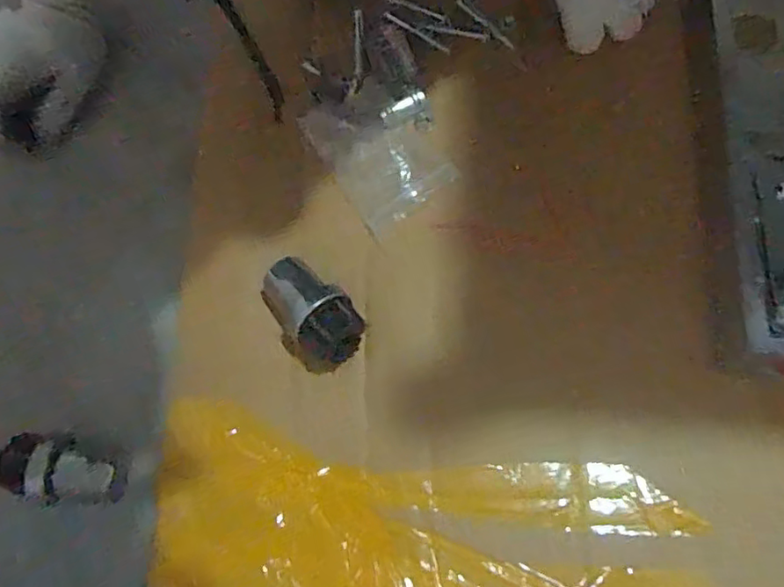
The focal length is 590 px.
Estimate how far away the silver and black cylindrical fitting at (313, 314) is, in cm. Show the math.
Edges: (267, 271), (353, 356)
Physical size ≈ 7.2 cm
Apparent size = √((353 − 267)² + (356 − 271)²) = 121 px
Distance = focal length × physical size ÷ apparent size = 590 × 7.2 ÷ 121 = 35.1 cm
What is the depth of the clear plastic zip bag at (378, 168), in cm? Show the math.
Edges: (320, 100), (402, 219)
Physical size ≈ 9.7 cm
Apparent size = √((402 − 320)² + (219 − 100)²) = 145 px
Distance = focal length × physical size ÷ apparent size = 590 × 9.7 ÷ 145 = 39.5 cm
